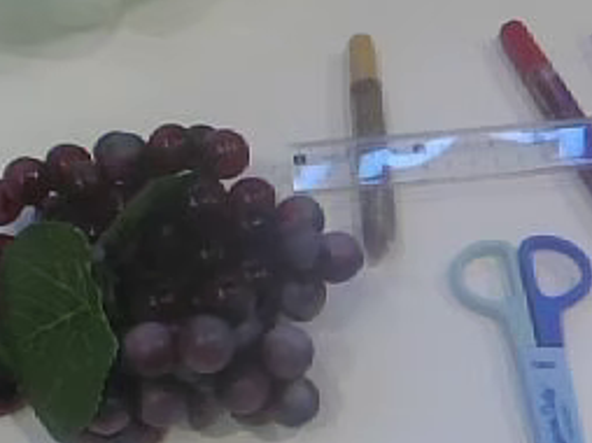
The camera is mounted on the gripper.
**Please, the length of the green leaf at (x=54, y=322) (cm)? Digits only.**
7.1

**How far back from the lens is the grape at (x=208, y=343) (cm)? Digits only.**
36.5

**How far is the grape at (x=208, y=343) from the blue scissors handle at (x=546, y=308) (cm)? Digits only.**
14.3

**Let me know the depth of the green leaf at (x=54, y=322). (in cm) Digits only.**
38.2

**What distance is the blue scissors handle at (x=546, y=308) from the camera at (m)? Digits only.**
0.433

